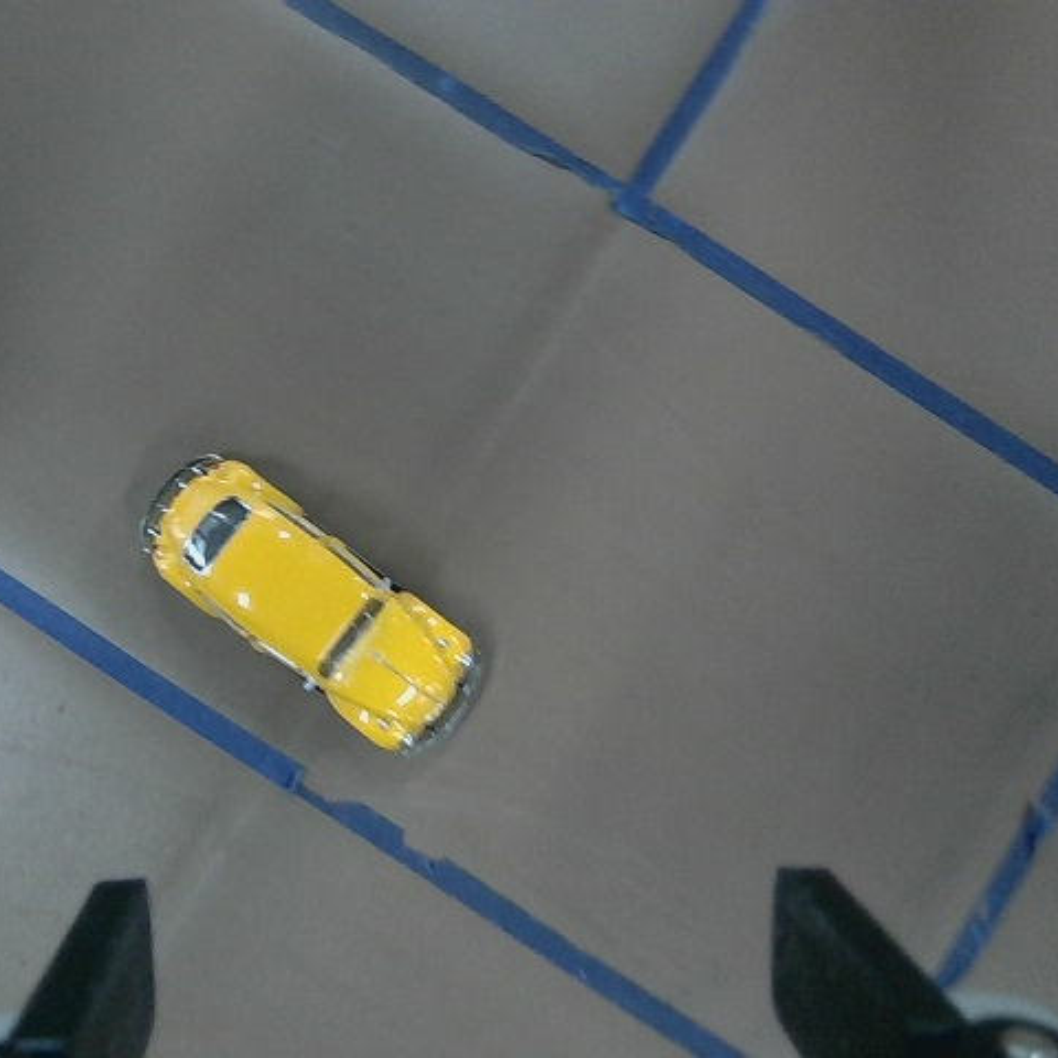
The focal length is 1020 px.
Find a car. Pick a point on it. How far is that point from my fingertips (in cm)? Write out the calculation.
Where the fingertips would meet: at (456, 905), depth ~ 16.0 cm
Car: at (230, 541), depth ~ 32.6 cm
Forward = object depth - fingertip depth = 32.6 - 16.0 = 16.6 cm
Right of the fingertips ~ -6.1 cm
Down from the fingertips ~ -5.4 cm
Total distance = sqrt(forward**2 + right**2 + down**2) = sqrt(16.6**2 + (-6.1)**2 + (-5.4)**2) = 18.5 cm
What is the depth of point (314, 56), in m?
0.373
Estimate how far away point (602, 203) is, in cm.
37.2
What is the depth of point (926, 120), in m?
0.377
